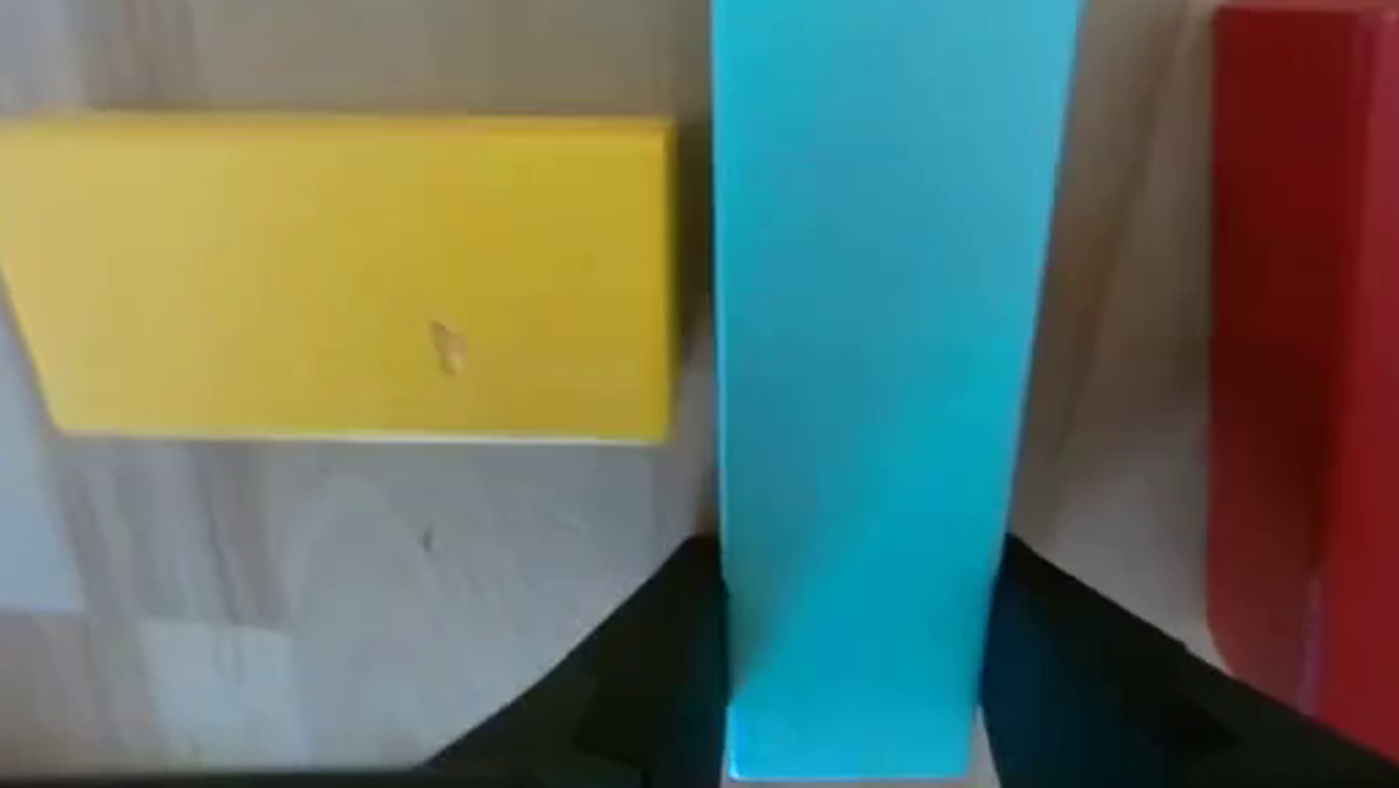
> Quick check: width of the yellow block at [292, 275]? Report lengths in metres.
I'd estimate 0.029 metres.
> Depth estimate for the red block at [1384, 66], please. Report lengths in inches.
2.5 inches or so.
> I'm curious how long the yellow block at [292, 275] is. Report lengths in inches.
2.3 inches end to end.
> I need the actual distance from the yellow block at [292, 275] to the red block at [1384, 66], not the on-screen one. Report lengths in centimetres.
8.9 centimetres
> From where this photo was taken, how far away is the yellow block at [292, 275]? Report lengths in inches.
3.0 inches.
